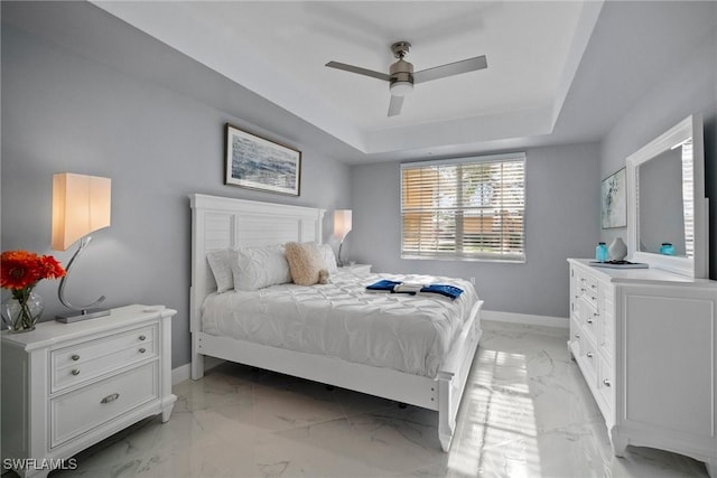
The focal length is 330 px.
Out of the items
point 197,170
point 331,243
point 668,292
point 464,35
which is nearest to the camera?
point 668,292

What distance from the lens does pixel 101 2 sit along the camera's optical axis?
175cm

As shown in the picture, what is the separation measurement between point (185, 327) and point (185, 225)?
2.85ft

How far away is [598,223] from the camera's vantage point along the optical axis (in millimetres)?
4129

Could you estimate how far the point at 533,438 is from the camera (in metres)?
2.02

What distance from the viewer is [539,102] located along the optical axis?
371 centimetres

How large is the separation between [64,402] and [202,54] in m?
2.24

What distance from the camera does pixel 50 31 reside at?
6.35ft

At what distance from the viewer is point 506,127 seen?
3.99 metres

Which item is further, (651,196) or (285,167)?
(285,167)

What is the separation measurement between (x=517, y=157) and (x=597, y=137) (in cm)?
89

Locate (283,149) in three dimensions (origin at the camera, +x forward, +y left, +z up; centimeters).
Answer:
(394, 88, 106)

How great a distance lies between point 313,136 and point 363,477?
11.2 feet

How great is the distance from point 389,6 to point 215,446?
291 cm

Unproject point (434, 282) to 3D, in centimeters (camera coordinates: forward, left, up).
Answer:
(325, -74, -42)

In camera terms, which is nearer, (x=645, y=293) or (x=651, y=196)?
(x=645, y=293)

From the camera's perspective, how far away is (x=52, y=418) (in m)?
1.62

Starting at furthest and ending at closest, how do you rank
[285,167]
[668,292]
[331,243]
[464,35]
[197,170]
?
[331,243] > [285,167] > [197,170] > [464,35] > [668,292]

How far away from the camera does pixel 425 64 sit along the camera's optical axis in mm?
2859

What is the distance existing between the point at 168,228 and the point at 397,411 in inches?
88.9

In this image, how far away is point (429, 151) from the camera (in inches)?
183

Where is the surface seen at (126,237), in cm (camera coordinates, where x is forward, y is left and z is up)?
(242, 168, 1)

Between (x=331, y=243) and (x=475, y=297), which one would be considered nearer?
(x=475, y=297)
